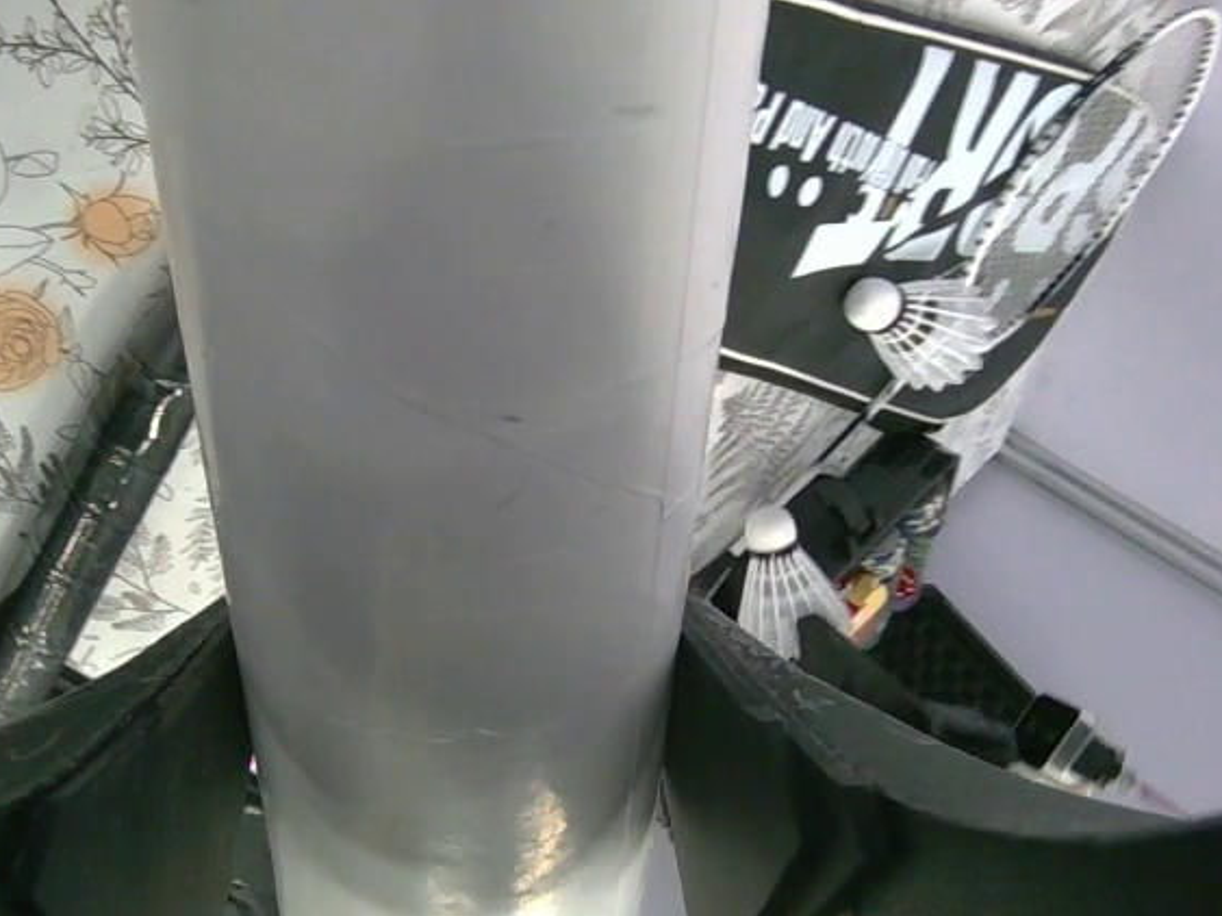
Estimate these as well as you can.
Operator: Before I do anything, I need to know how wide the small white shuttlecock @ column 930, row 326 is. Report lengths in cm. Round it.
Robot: 6 cm.
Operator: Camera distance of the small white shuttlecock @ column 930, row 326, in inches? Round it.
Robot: 19 in.
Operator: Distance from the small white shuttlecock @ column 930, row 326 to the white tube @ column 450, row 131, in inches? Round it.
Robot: 19 in.
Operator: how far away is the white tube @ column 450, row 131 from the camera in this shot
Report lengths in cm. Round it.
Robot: 7 cm.
